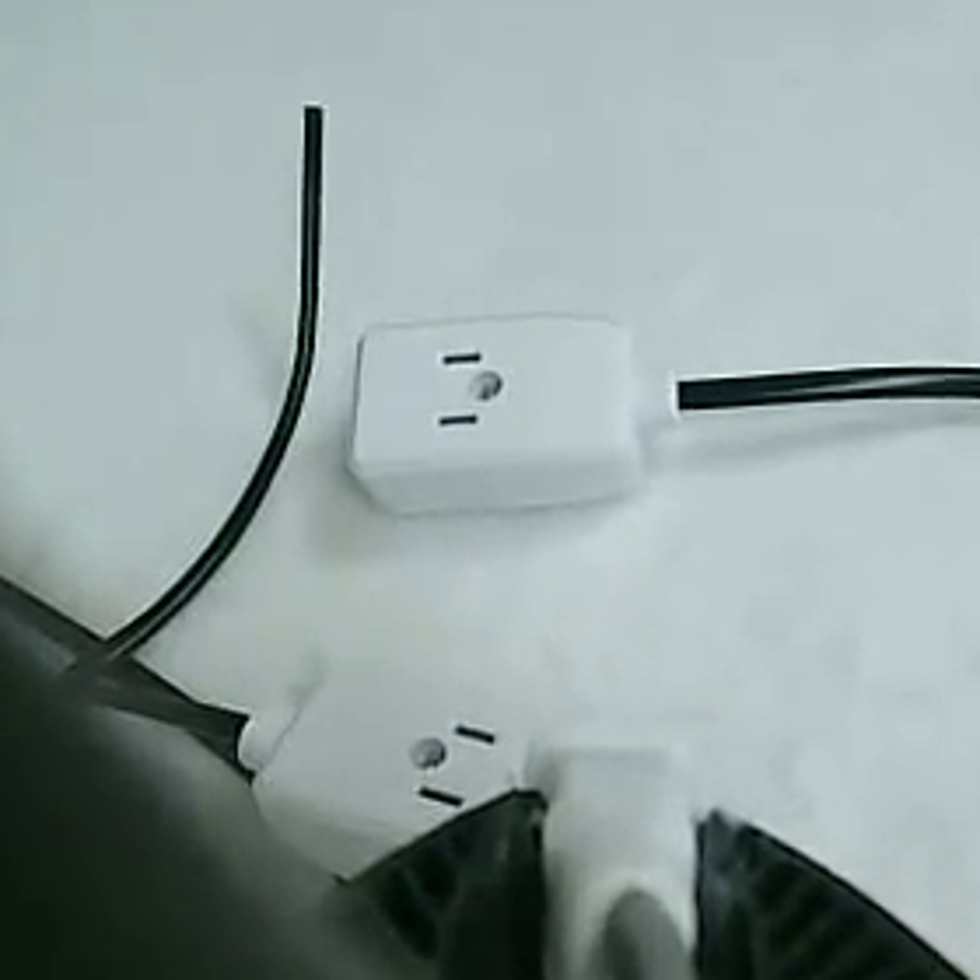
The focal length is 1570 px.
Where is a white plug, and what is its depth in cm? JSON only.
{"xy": [481, 414], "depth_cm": 27.3}
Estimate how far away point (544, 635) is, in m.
0.270
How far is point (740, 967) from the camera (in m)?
0.121
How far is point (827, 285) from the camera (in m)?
0.295
